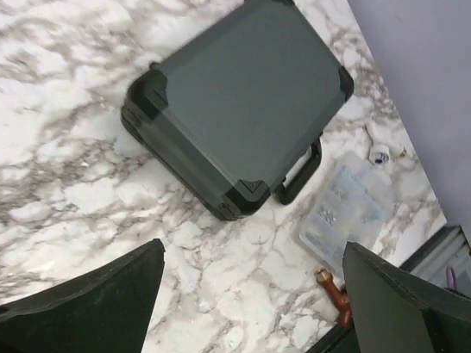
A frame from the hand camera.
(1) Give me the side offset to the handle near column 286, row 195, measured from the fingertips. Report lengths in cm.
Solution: Roughly 3.9 centimeters right for the handle near column 286, row 195.
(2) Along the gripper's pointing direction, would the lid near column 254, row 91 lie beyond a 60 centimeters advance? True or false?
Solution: false
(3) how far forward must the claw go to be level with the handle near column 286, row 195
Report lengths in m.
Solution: Still 0.289 meters.
